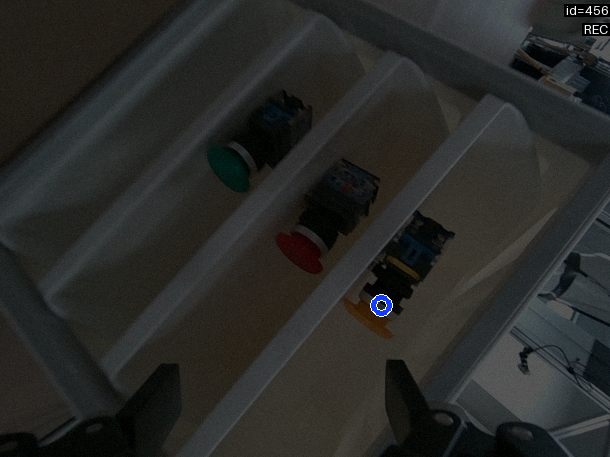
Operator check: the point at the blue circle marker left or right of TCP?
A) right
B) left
A
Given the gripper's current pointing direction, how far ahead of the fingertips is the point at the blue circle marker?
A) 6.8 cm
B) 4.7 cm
A
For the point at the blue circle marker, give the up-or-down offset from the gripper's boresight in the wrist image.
up: 1.1 cm
